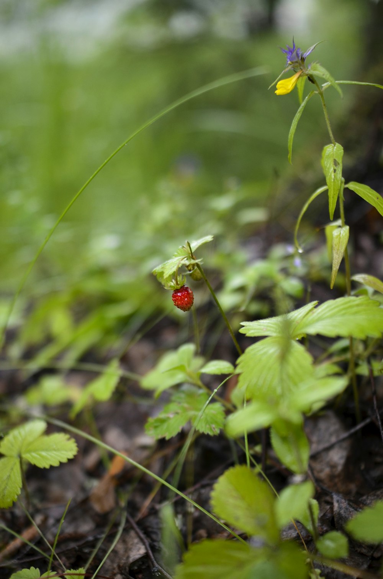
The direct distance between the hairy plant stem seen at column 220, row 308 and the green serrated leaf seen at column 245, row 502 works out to 0.067 meters.
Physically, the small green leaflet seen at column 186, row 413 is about 0.033 meters in length.
